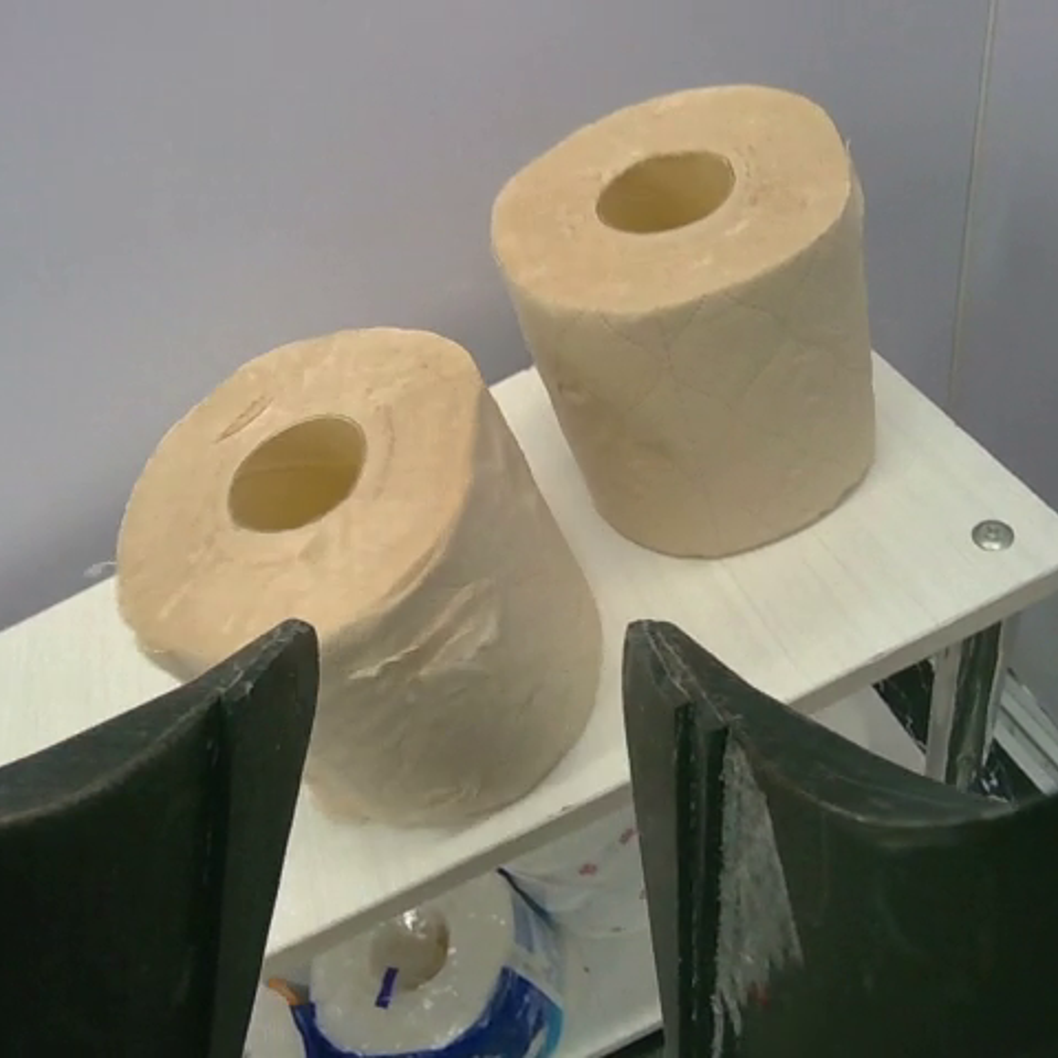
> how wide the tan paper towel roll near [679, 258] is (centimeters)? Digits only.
9.4
